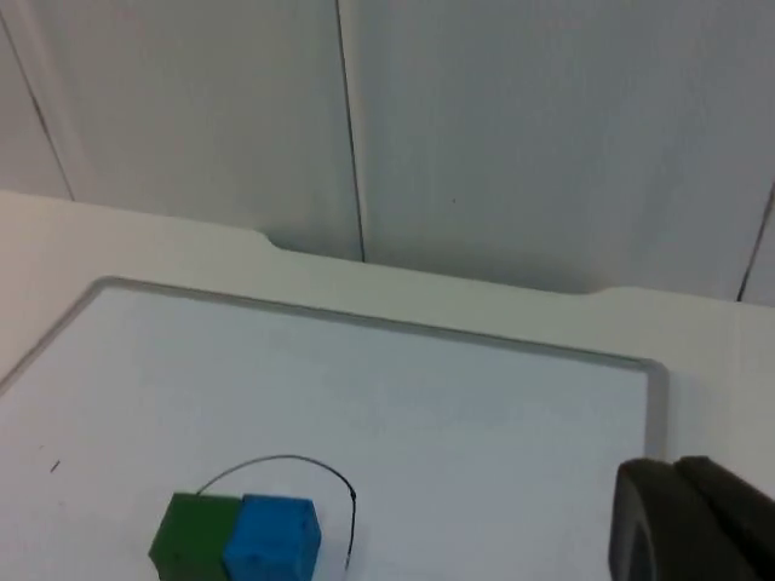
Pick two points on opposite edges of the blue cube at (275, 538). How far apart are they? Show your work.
Real span ≈ 6.4 cm
Edge pixels: (231, 538), (320, 538)
Span in pixels = 320 − 231 = 89 px
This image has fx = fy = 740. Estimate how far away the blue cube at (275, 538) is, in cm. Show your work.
Depth = focal length × real span / span in pixels = 740 × 6.4 / 89 = 53.2 cm
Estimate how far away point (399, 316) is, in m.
0.737
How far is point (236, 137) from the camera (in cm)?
79.7
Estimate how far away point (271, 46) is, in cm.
70.6
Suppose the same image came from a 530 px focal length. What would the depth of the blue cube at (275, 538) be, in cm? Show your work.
Depth = focal length × real span / span in pixels = 530 × 6.4 / 89 = 38.1 cm
